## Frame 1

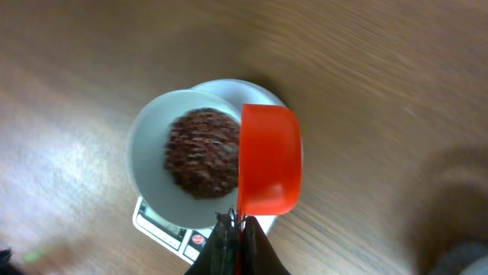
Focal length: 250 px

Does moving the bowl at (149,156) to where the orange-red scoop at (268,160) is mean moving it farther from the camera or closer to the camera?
closer
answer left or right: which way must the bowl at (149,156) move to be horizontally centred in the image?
right
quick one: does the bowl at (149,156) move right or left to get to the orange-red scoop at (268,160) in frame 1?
right
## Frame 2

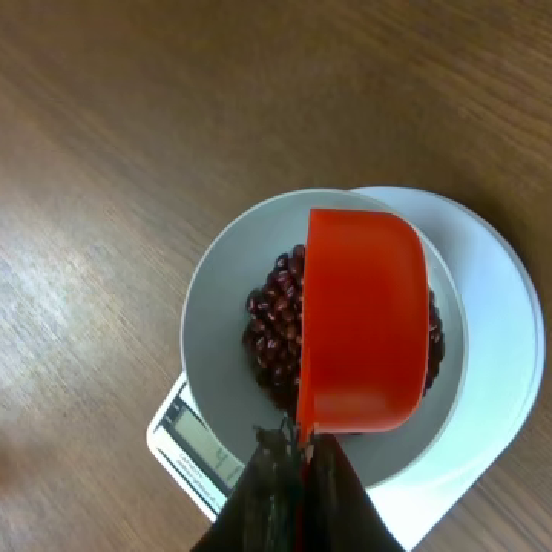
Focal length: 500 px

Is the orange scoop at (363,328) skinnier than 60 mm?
yep
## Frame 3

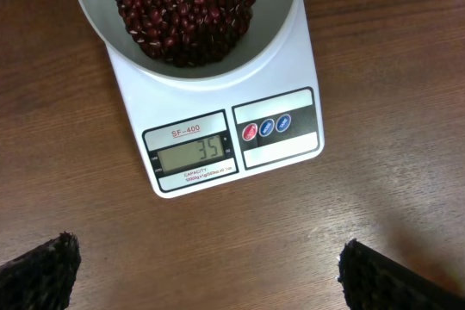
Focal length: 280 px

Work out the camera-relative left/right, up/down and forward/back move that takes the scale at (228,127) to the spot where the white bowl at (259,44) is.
16 mm right, 44 mm up, 60 mm back
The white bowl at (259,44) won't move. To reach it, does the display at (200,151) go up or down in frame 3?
up
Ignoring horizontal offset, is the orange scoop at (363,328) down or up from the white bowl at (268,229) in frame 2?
down
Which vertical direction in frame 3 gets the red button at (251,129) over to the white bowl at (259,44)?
up
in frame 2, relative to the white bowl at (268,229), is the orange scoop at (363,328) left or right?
right
